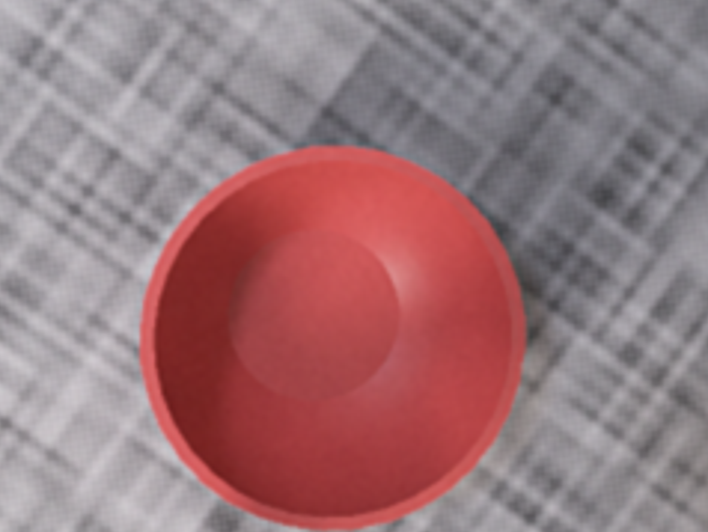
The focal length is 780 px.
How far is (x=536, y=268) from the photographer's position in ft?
0.71

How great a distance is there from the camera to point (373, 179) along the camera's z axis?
0.18 metres

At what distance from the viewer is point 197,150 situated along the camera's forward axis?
196mm

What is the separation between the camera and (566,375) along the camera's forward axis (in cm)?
22.2

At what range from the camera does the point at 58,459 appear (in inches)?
7.81

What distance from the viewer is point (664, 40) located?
0.709ft
